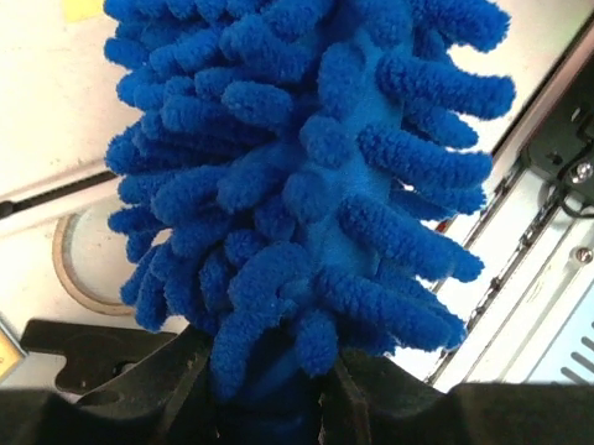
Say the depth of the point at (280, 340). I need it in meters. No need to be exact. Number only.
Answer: 0.10
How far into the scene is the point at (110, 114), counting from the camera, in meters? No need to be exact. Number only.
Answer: 0.34
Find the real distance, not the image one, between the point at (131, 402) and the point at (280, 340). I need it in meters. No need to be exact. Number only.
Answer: 0.04
